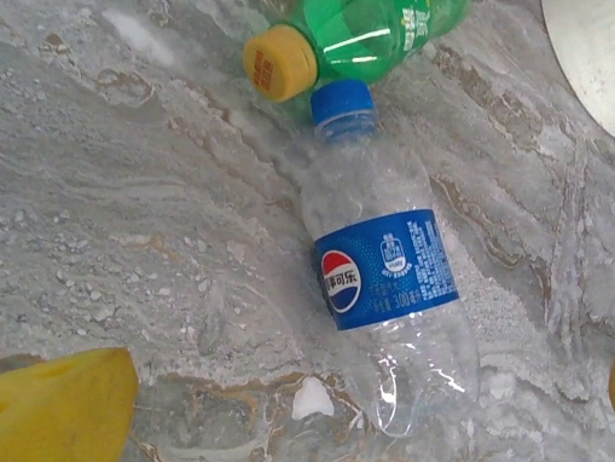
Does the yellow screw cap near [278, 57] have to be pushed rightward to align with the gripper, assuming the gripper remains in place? Yes.
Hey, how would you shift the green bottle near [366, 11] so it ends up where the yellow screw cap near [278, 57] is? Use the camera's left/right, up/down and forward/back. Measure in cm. left 3.7, down 2.7, back 2.0
